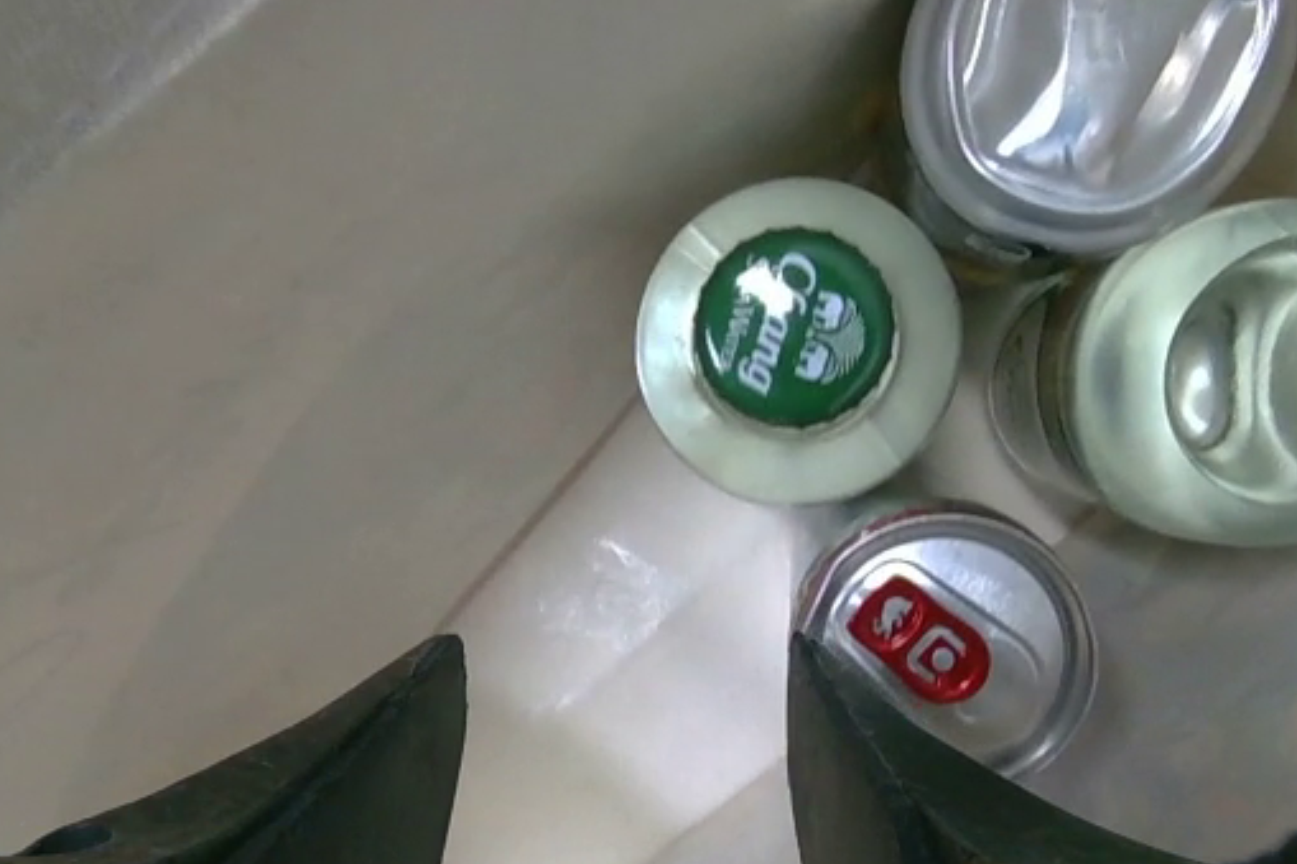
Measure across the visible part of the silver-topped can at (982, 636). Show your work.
Physical size: about 5.3 cm
Edge pixels: (843, 525), (1084, 717)
Size in the image = sqrt((1084 - 843)^2 + (717 - 525)^2) = 308 px
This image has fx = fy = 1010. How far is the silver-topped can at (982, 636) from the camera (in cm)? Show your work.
Distance from the camera = focal length * physical size / size in the image = 1010 * 5.3 / 308 = 17.4 cm
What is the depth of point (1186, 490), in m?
0.178
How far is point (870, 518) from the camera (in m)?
0.178
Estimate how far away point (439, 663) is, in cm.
13.2
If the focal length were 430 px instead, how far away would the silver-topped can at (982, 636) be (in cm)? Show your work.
Distance from the camera = focal length * physical size / size in the image = 430 * 5.3 / 308 = 7.4 cm
